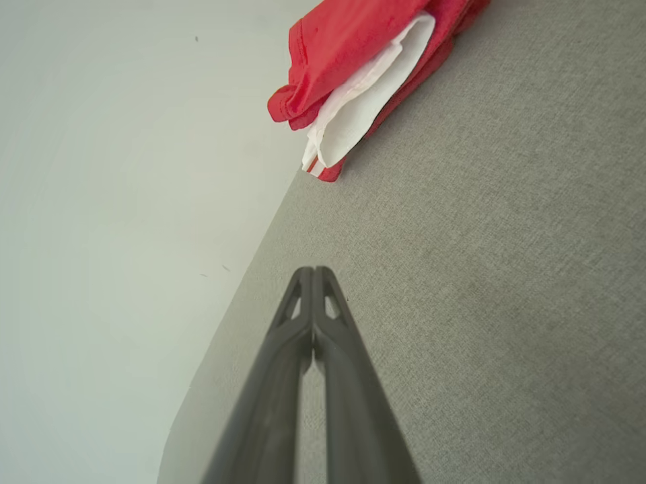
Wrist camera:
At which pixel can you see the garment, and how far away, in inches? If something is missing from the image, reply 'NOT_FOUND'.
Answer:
(360, 74), 9.8 inches
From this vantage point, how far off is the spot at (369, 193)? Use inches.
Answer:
11.3
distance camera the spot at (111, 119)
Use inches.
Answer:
21.8
